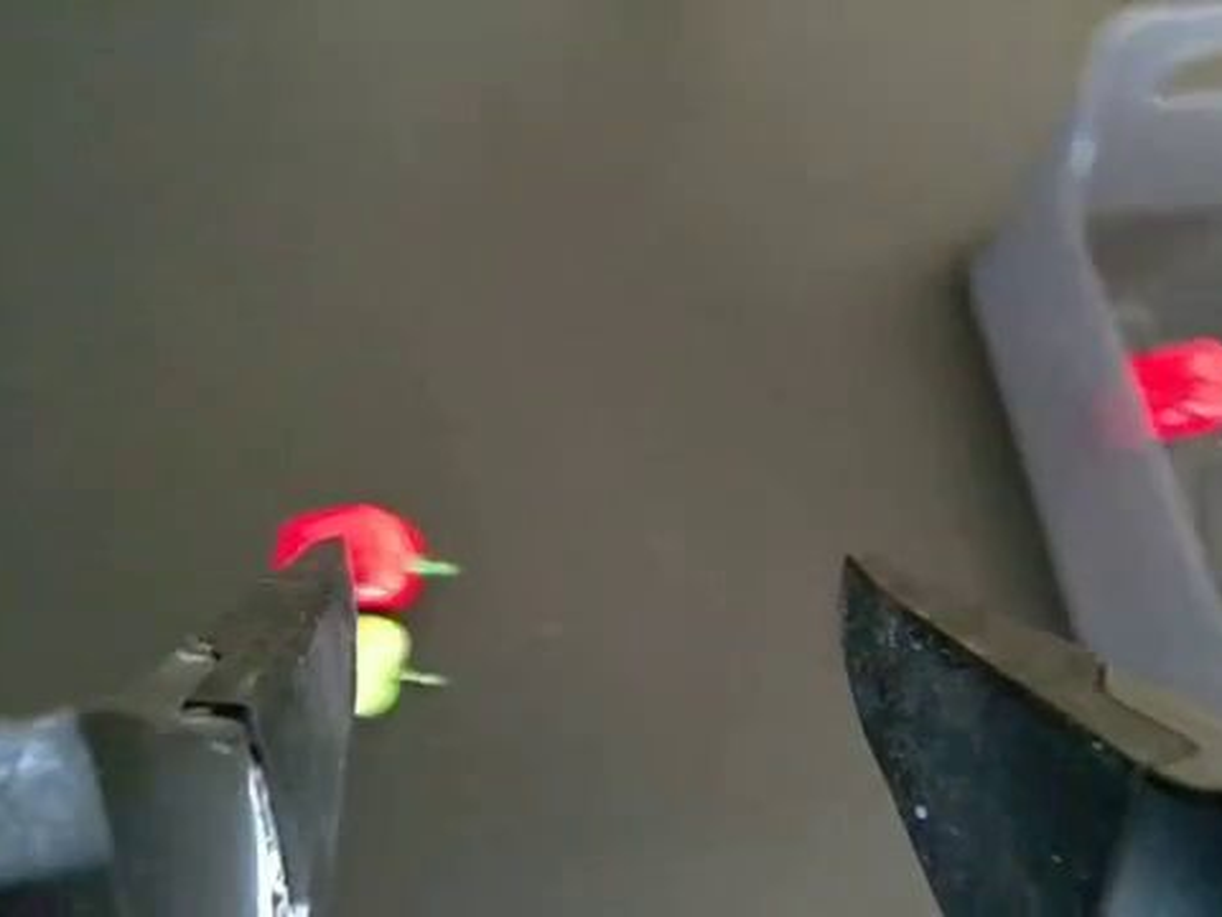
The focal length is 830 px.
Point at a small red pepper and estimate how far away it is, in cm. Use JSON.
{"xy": [1192, 378], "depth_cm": 23.9}
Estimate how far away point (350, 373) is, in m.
0.26
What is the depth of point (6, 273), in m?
0.27
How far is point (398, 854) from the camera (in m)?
0.22
